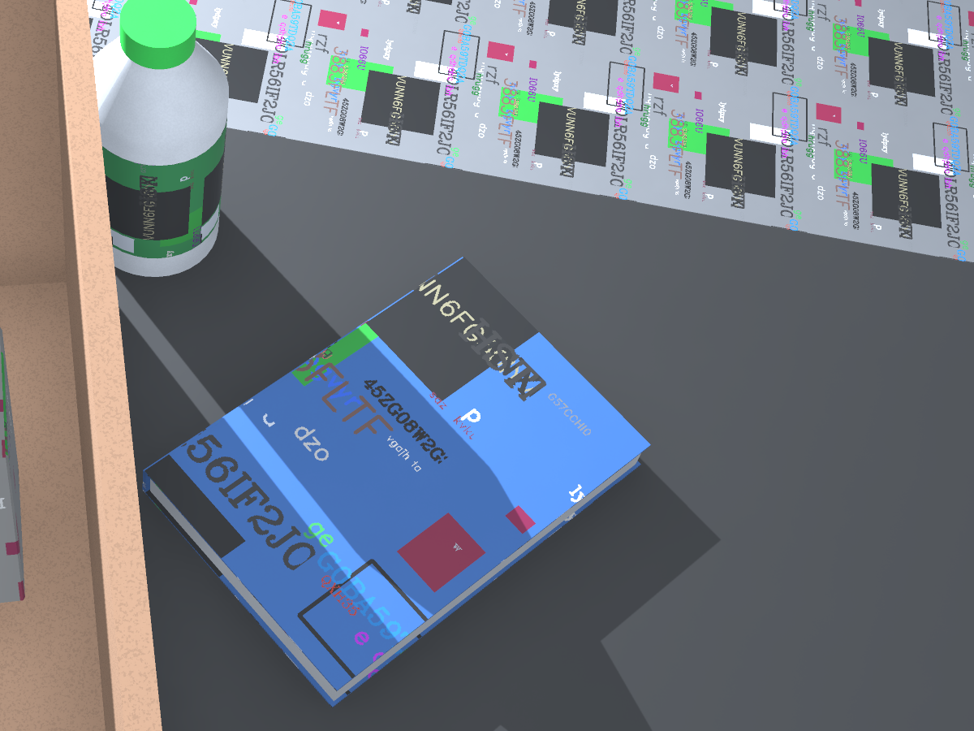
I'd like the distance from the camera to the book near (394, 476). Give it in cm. 77.7 cm
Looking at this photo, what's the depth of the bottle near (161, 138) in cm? 74.8 cm
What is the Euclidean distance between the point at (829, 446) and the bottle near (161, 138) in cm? 33.3 cm
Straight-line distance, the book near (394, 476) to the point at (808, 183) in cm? 119.5 cm
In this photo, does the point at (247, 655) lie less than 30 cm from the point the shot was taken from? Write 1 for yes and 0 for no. 0
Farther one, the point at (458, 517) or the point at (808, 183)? The point at (808, 183)
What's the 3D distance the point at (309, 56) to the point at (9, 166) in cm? 114.7 cm
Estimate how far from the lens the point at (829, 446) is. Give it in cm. 84.6 cm
